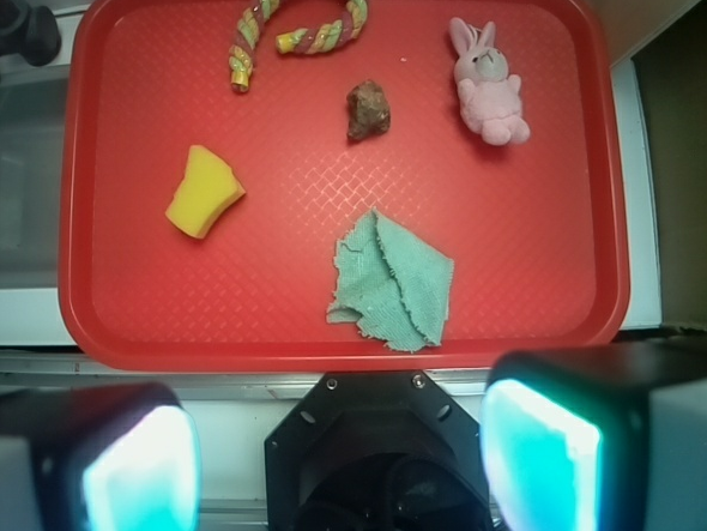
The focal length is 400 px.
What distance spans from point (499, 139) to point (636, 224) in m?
0.14

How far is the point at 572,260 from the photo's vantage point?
29.1 cm

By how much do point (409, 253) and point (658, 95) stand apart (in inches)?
9.30

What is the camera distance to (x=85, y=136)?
27.7 cm

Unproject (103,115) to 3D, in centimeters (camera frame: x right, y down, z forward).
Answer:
(-18.8, -11.3, 28.3)

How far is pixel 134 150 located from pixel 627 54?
369 mm

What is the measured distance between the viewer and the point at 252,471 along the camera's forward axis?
27.1cm

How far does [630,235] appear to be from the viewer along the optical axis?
29.9 centimetres

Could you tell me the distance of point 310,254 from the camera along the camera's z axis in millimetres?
282

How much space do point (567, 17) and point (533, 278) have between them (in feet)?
0.69

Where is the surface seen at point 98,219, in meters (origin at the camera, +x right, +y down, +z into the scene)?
(-0.186, -0.034, 0.278)

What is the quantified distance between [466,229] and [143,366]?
0.25 m

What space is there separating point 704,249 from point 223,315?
34.3 centimetres

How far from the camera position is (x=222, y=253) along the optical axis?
279 millimetres

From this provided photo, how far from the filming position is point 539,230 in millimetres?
292

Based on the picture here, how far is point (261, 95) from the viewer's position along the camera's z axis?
28.9 cm

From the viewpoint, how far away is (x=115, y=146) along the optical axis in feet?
0.93

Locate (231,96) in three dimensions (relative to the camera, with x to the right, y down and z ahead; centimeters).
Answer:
(-9.0, -12.5, 28.8)
